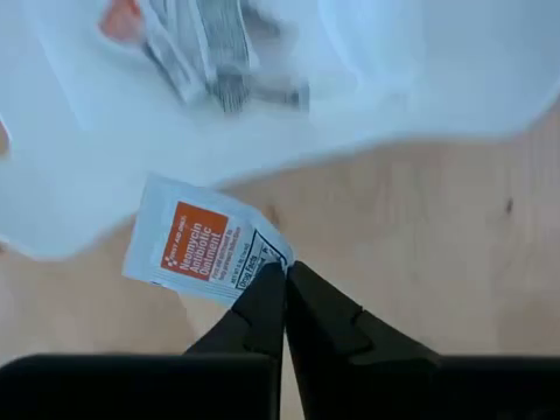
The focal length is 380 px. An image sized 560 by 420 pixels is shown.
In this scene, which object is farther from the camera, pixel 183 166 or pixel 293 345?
pixel 183 166

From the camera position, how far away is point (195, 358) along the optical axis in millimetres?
34

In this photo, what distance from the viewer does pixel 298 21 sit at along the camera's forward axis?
0.176 m

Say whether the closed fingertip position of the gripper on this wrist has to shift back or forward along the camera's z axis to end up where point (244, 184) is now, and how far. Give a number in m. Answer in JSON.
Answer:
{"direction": "forward", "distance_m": 0.098}

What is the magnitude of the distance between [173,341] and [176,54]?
0.180 meters

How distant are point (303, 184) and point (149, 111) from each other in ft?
0.296

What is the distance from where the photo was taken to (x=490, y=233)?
8.99 inches

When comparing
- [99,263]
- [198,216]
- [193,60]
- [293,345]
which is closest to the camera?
[293,345]

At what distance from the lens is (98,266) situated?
222mm

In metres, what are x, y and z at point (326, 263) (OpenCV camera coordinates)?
(0.027, 0.032, 0.230)

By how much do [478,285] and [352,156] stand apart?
0.118 meters

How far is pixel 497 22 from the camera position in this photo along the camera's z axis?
18.4 cm

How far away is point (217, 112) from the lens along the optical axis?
18.9cm

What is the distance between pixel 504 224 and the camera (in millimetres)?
226

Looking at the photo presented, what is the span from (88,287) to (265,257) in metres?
0.164

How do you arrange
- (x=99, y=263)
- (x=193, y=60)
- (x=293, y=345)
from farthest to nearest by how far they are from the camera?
(x=99, y=263) > (x=193, y=60) > (x=293, y=345)

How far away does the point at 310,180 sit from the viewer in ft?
0.686

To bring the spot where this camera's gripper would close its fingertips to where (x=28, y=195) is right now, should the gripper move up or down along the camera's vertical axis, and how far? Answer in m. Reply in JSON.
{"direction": "up", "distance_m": 0.025}

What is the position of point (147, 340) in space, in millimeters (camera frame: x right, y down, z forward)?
(-90, 88, 246)

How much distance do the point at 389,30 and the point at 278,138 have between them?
0.072m

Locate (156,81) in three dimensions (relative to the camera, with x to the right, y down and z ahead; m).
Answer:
(-0.061, -0.064, 0.181)

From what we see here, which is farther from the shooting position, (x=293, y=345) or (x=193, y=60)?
(x=193, y=60)

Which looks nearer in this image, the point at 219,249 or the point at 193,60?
the point at 219,249

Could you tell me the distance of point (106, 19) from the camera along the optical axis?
0.168 m

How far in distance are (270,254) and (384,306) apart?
0.492 feet

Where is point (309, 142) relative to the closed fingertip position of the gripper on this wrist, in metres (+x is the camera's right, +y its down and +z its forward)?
(0.015, -0.054, 0.090)

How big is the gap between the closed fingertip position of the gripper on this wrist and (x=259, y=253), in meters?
0.013
